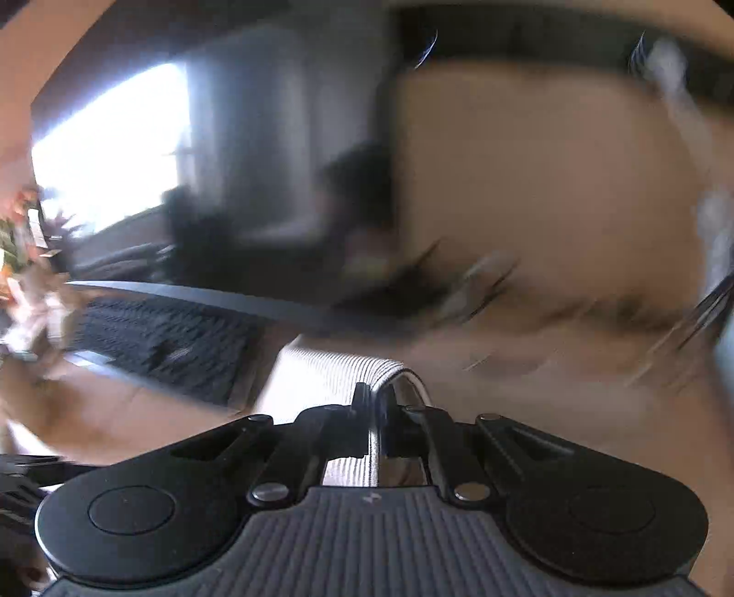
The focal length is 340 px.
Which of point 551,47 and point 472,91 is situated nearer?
point 551,47

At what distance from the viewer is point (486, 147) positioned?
33.5cm

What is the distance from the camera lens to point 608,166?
28.4 cm

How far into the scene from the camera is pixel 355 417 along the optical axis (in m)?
0.10

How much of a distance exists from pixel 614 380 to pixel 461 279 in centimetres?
22.7

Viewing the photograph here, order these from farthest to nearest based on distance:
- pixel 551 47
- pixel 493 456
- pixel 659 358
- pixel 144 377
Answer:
pixel 144 377
pixel 659 358
pixel 551 47
pixel 493 456

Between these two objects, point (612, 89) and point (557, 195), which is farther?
point (557, 195)

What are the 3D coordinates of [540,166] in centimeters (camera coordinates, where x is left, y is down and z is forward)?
(-18.9, -16.7, 32.2)

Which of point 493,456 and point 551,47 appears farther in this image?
point 551,47

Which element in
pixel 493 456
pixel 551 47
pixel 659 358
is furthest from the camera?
pixel 659 358

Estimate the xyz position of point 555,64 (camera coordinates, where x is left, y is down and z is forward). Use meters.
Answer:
(-0.188, -0.255, 0.240)

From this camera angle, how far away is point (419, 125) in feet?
1.14

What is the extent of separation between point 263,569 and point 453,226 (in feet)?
1.36

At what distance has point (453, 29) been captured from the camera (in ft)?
0.84

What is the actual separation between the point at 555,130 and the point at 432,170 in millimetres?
154

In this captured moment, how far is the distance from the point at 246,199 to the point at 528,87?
315 millimetres

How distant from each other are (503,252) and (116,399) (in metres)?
0.54

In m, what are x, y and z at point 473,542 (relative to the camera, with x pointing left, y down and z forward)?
(-0.017, 0.036, 0.045)

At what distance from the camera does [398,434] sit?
3.50 inches

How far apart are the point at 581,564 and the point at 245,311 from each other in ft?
1.05

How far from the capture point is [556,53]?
0.735 feet

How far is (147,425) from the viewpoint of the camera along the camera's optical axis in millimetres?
325

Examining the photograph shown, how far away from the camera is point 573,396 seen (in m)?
0.29
